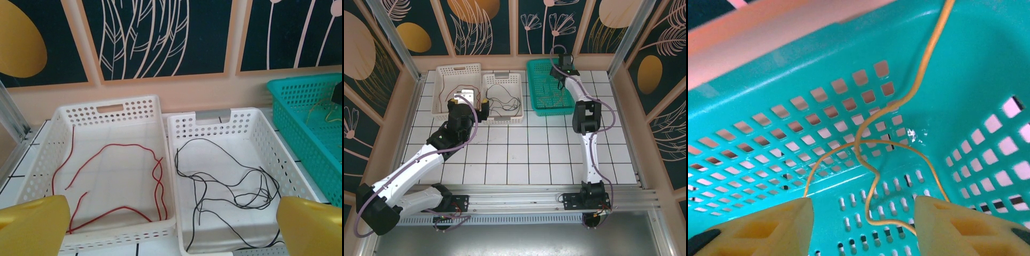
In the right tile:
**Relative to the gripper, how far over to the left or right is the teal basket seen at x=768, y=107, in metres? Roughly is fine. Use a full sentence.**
Centering the tool tip on the teal basket seen at x=768, y=107 calls for a sideways translation of 0.04 m left.

